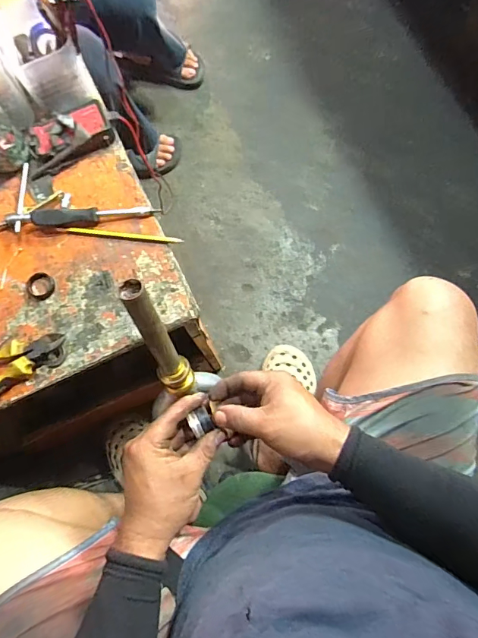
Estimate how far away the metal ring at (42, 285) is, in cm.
56.0
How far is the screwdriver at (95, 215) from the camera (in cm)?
56.7
